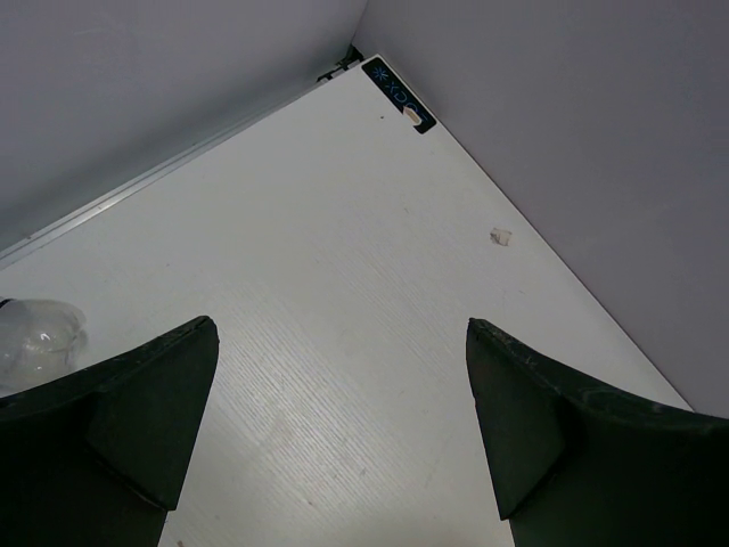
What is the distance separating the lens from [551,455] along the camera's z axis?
0.083 m

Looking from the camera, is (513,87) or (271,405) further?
(513,87)

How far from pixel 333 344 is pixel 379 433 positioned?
0.091 metres

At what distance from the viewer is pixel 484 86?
483 mm

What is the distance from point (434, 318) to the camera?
0.464 m

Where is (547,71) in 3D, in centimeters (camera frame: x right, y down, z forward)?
(18.6, -20.1, 43.1)

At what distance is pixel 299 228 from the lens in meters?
0.442

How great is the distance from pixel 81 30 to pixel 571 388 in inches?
13.34

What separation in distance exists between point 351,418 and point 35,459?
354 millimetres

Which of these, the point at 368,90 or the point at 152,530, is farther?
the point at 368,90

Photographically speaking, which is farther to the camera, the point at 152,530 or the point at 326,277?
the point at 326,277

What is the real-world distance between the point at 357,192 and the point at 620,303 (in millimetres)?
343

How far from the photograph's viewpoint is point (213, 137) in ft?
1.500

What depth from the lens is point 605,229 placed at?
48.9 cm

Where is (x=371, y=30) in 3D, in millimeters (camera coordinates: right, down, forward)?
(19, -298, 534)

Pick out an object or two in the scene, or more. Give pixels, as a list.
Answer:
- clear bottle (34, 335)

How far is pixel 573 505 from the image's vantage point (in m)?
0.075

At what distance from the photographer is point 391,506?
0.391 metres
